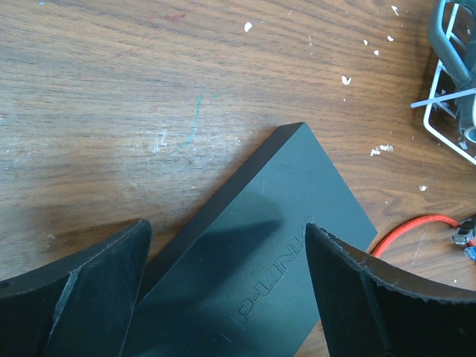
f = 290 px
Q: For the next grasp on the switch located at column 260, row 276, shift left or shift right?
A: The switch located at column 260, row 276? right.
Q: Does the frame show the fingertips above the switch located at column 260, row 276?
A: Yes.
